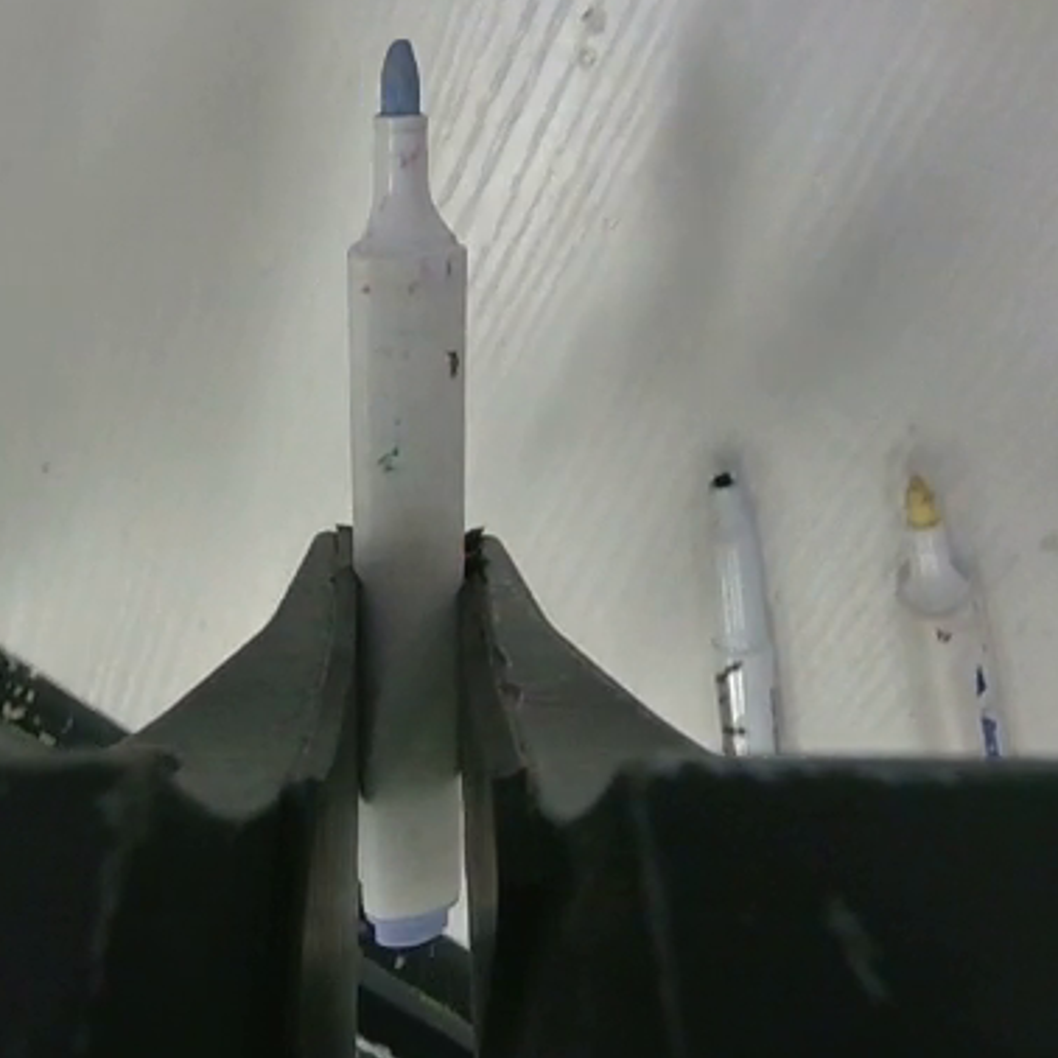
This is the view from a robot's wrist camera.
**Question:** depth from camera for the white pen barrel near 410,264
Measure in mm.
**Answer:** 113 mm

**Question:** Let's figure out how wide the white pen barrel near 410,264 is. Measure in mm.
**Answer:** 12 mm

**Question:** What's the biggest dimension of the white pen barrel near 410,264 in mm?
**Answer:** 96 mm

